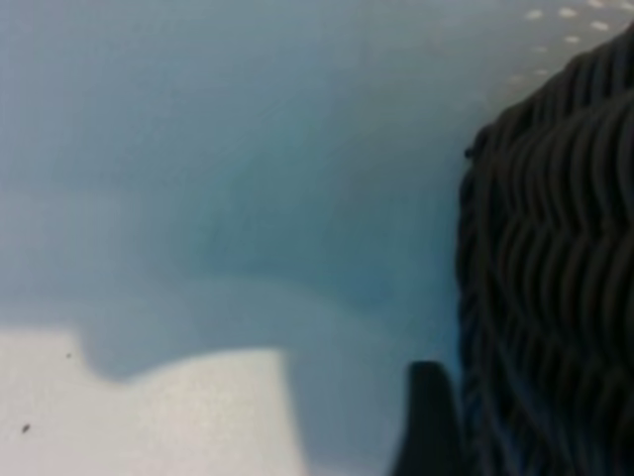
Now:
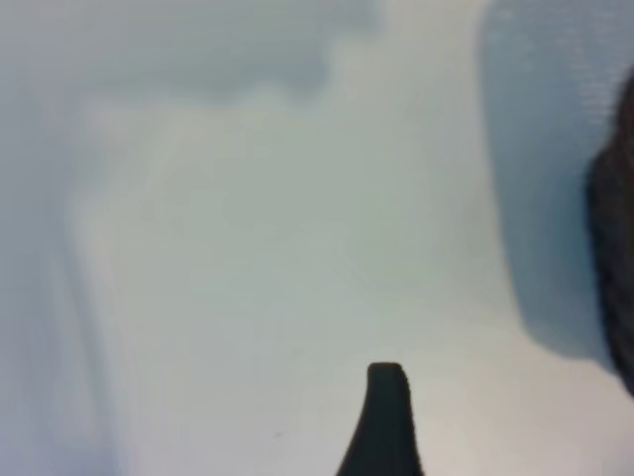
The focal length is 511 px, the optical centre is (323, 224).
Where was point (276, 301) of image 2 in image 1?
out of view
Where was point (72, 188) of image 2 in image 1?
out of view
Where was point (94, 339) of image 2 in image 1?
out of view
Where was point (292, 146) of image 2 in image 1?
out of view
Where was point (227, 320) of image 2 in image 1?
out of view
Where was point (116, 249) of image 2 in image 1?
out of view
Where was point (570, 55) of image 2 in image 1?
out of view
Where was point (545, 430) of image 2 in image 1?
out of view
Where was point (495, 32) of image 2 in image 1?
out of view
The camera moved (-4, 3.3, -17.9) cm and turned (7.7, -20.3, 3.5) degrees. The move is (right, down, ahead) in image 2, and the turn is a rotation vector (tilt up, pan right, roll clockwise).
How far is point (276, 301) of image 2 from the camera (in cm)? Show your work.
Same point in image 1: out of view, so can't triangulate
Estimated depth ~ 32.1 cm
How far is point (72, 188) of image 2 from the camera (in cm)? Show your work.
Same point in image 1: out of view, so can't triangulate
Estimated depth ~ 30.5 cm
